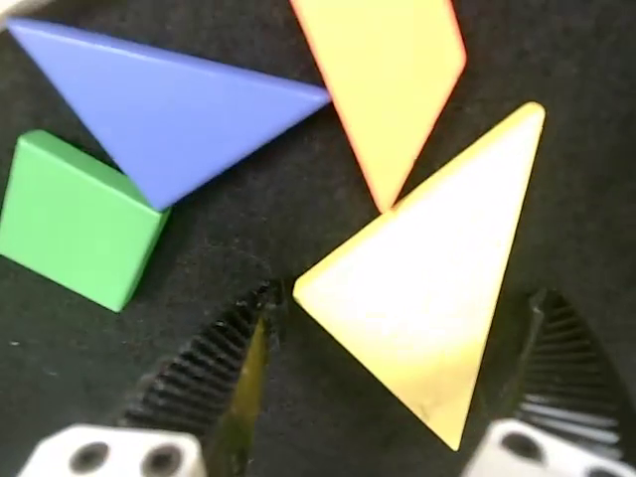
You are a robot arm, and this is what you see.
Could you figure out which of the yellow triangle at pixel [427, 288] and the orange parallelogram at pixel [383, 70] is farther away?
yellow triangle

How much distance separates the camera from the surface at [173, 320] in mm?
137

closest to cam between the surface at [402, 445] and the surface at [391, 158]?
surface at [391, 158]

